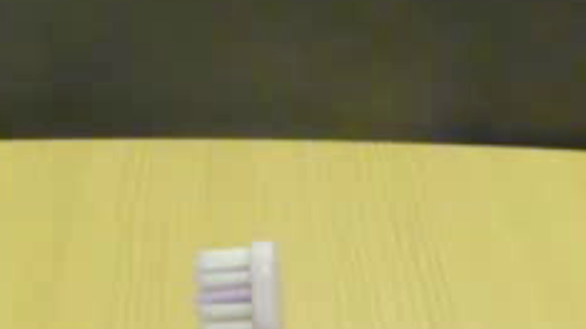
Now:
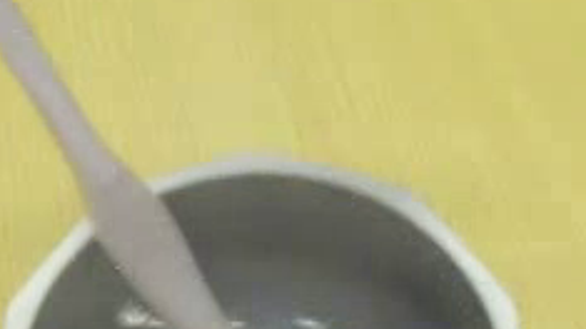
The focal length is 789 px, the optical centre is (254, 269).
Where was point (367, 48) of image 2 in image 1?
out of view
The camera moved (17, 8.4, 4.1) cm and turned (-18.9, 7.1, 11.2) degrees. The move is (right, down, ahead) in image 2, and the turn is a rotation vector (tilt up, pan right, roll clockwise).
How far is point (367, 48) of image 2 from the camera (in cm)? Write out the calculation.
Match in image 1: out of view, so can't triangulate
Depth by eye ≈ 27.8 cm
